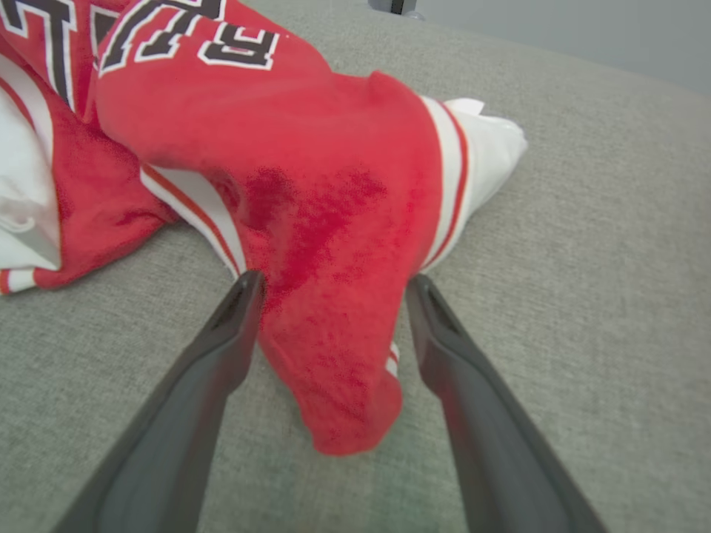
Please report the distance between the lens and the garment seen at (311,171).
9.2 centimetres

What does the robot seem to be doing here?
Grasping or handling a piece of clothing

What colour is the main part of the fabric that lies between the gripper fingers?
It is mainly red.

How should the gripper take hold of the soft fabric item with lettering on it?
Pinch a raised fold or edge gently and lift slowly so the fabric doesn't snag or slip.

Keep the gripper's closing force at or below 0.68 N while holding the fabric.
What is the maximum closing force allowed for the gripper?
0.68 N

